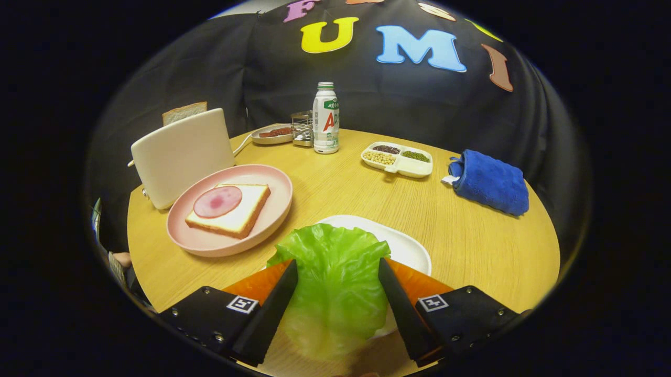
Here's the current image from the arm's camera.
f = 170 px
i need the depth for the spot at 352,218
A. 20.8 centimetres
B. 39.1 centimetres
A
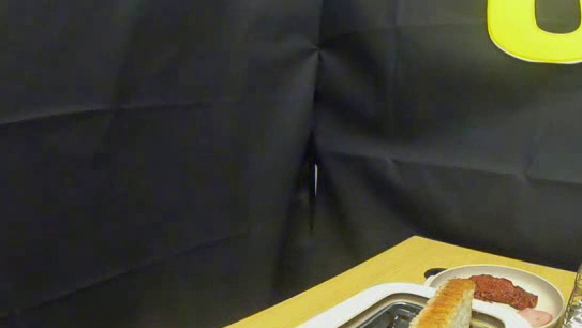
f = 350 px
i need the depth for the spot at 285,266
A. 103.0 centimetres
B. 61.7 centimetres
A
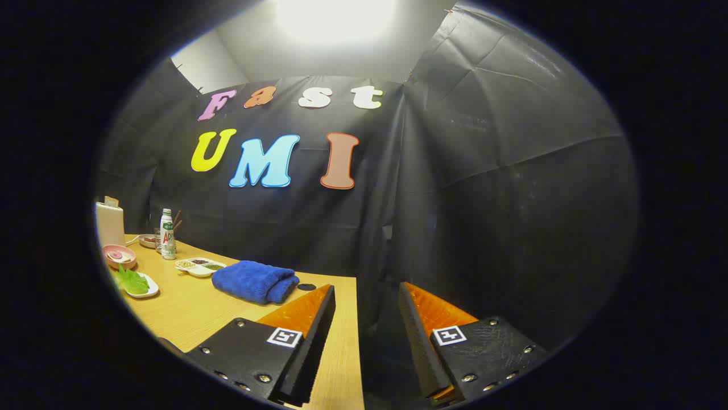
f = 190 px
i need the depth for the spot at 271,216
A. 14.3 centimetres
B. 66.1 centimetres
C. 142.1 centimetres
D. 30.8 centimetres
B
